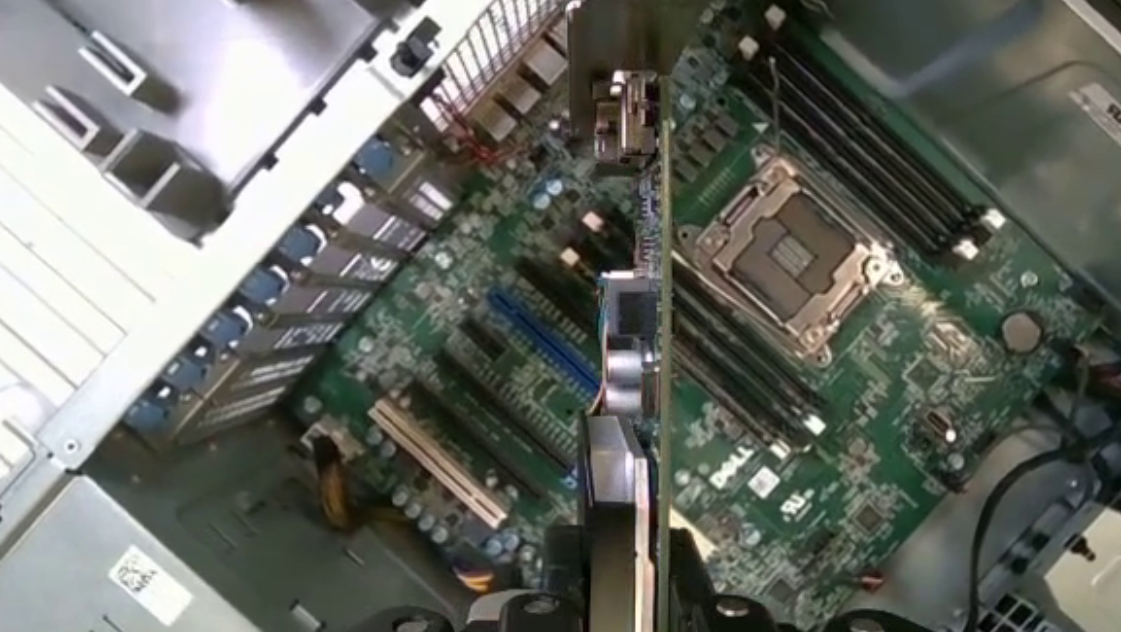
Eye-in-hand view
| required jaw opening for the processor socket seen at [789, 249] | 3.2 inches |
